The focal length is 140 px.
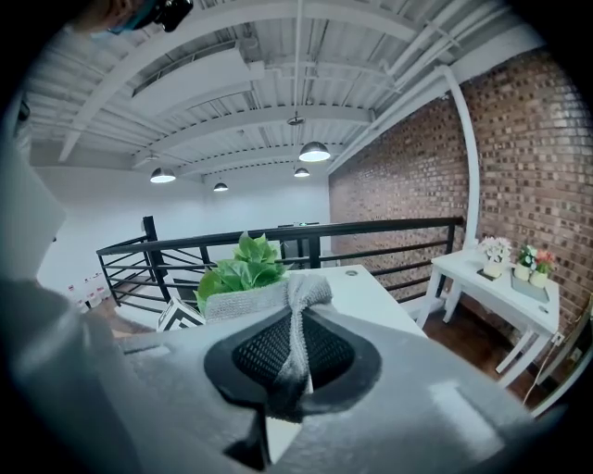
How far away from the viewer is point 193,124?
6.177 ft

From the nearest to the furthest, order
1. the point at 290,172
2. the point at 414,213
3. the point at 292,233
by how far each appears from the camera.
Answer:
1. the point at 292,233
2. the point at 414,213
3. the point at 290,172

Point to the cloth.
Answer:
(278, 302)

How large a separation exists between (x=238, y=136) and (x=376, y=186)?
11.157 ft

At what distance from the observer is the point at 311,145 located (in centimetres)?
190.8

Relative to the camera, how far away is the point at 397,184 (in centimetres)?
192.1

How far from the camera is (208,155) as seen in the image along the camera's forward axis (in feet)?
11.384

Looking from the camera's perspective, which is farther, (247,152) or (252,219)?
(252,219)

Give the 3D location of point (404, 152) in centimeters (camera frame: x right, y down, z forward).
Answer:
(161.3, -129.9, 162.5)

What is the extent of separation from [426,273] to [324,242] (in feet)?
17.457

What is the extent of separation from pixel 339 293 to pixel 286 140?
4.168 metres

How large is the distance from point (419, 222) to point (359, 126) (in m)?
3.163

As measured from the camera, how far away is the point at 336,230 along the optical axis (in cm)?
88.5

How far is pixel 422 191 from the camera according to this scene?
1.452 meters

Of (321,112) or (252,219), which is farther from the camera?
(252,219)

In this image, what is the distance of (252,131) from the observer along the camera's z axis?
9.032 feet

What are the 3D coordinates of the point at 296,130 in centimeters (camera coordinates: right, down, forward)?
(-2.9, -261.6, 294.1)

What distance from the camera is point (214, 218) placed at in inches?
214.17
